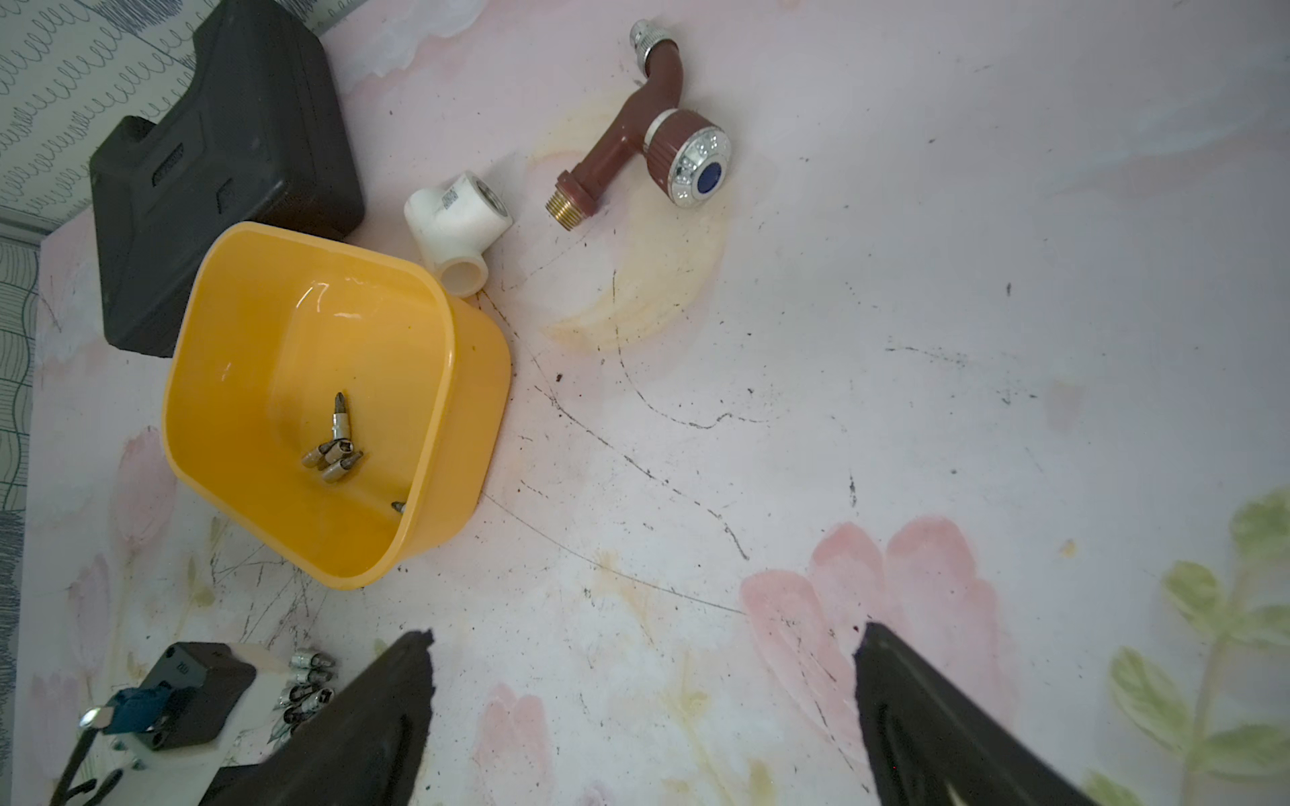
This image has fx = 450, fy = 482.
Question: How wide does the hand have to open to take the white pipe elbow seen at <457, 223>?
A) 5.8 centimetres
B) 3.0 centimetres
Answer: A)

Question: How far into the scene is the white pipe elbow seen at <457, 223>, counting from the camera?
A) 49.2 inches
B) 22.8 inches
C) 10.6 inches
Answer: C)

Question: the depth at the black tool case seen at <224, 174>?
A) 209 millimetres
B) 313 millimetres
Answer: B)

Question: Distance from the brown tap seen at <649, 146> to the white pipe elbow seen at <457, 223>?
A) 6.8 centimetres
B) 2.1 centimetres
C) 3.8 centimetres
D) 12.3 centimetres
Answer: D)

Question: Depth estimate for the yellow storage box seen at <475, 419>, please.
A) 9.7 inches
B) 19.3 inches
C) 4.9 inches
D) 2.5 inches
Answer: A)

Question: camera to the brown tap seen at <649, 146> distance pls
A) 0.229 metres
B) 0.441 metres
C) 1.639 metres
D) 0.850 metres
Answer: A)

